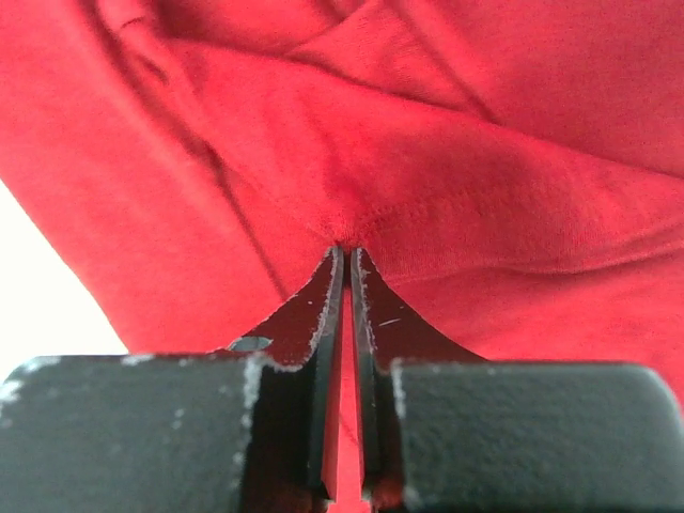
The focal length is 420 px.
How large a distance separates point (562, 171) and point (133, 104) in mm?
149

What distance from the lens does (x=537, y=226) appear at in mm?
148

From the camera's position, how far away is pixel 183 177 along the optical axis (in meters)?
0.146

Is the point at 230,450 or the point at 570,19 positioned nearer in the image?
the point at 230,450

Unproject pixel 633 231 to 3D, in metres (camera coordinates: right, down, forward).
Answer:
(0.099, -0.004, 0.144)

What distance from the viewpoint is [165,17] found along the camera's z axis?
134 mm

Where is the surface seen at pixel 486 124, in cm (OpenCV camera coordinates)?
(4.8, -4.1, 14.4)

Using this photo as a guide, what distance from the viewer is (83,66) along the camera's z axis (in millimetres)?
139

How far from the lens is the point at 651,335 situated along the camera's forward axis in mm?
157

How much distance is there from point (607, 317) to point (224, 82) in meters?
0.163

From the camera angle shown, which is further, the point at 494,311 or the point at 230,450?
the point at 494,311

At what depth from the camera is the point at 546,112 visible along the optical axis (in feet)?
0.480

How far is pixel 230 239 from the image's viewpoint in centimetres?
15.2

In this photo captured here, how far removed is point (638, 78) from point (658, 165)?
3.0 centimetres

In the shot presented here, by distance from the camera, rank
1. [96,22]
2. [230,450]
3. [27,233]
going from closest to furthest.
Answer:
[230,450]
[96,22]
[27,233]

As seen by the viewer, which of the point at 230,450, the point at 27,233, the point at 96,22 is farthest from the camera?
the point at 27,233

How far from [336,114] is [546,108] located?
2.87 inches

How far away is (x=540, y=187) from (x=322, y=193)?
0.251ft

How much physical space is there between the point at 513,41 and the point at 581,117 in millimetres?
36

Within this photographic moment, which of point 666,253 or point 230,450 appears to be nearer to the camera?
point 230,450

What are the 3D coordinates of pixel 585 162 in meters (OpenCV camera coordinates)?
(0.082, -0.028, 0.145)

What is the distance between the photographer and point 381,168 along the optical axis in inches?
5.93

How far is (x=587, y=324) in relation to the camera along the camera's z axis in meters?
0.160
